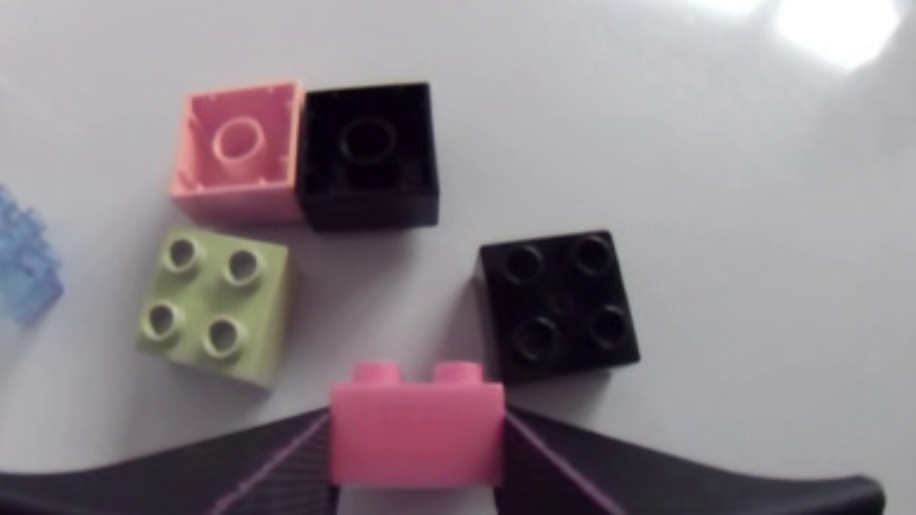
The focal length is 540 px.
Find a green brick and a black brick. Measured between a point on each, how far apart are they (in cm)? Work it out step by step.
Green brick: pixel (217, 302), depth ≈ 11.5 cm
Black brick: pixel (558, 307), depth ≈ 11.4 cm
Gap in the image plane ≈ 7.6 cm
Depth gap = 11.5 - 11.4 = 0.1 cm
Total distance = √(gap in the image plane² + depth gap²) = √(7.6² + 0.1²) = 7.6 cm
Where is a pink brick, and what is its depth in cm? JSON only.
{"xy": [416, 418], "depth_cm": 9.3}
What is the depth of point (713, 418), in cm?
12.2
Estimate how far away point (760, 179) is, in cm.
14.3
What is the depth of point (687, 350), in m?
0.128
